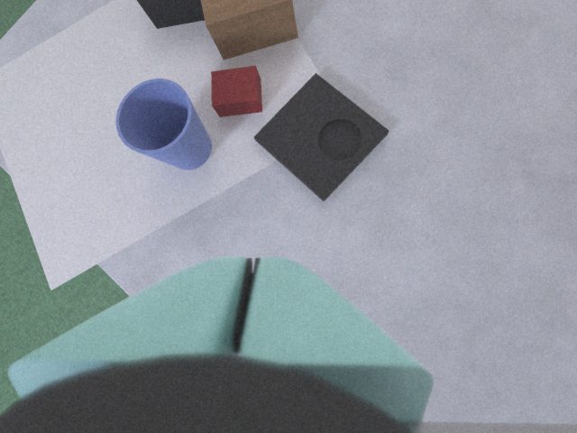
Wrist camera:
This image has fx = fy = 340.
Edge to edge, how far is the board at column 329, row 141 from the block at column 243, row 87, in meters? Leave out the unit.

0.018

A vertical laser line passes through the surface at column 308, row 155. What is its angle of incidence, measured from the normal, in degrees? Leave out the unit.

0

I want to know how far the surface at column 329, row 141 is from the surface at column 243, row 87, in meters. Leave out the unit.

0.103

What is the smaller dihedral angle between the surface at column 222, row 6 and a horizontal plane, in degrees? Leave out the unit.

0

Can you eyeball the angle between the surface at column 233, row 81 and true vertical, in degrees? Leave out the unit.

90

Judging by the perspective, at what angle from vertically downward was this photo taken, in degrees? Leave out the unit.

13

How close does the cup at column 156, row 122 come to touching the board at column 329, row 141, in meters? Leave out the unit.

0.047

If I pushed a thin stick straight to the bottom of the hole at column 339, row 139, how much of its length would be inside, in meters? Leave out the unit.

0.007

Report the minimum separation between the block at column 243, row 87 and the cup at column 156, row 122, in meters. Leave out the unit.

0.019

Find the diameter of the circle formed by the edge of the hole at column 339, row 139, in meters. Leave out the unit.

0.044

